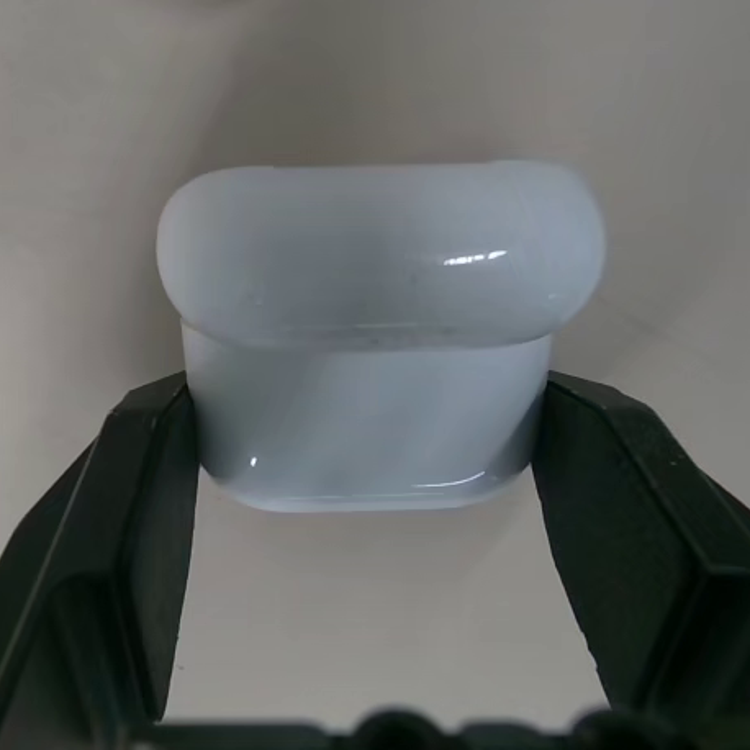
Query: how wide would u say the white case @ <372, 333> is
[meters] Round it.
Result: 0.05 m
